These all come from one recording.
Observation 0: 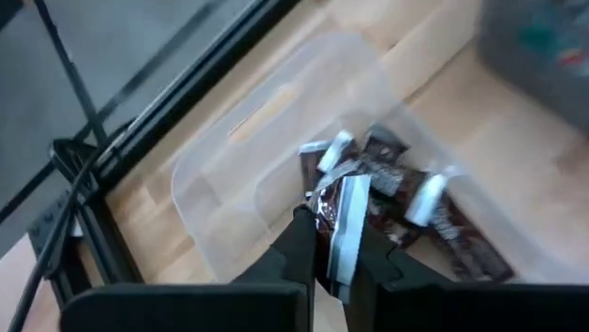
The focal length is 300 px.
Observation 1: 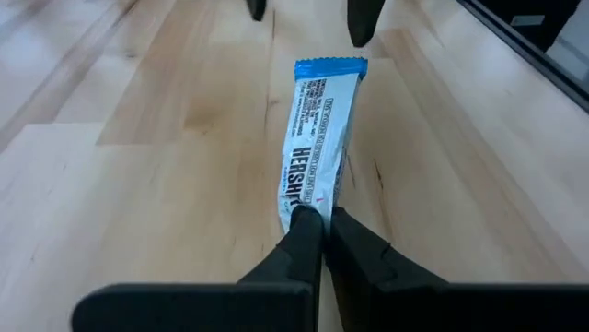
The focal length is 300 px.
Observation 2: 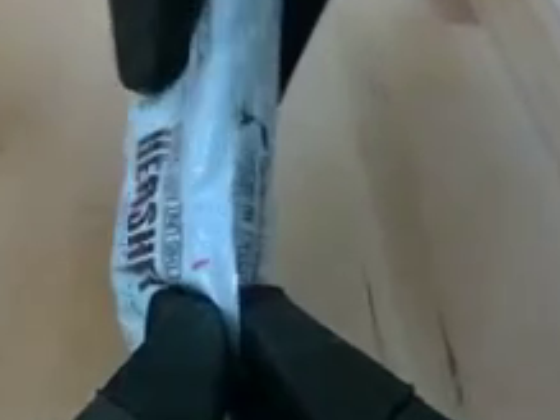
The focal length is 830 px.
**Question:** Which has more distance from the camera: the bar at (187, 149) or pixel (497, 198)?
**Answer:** Pixel (497, 198).

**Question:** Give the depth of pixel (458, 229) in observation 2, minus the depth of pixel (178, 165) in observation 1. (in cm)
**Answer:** 2.8 cm.

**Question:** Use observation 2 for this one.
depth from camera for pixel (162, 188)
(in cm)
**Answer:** 11.3 cm.

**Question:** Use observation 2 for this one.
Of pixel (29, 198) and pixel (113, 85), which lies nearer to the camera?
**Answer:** Pixel (29, 198).

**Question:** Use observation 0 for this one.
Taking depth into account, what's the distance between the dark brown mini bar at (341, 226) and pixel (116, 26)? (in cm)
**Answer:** 202.0 cm.

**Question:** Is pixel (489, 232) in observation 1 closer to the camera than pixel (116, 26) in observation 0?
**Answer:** Yes.

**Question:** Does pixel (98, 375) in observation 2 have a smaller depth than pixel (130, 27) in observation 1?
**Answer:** Yes.

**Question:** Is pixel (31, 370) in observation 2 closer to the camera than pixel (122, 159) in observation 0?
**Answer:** Yes.

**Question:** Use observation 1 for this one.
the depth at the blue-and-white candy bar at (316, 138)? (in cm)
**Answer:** 11.6 cm.

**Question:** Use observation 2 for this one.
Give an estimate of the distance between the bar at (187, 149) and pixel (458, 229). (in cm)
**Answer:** 7.6 cm.

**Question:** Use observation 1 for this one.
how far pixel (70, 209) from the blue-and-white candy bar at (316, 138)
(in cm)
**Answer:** 10.9 cm.

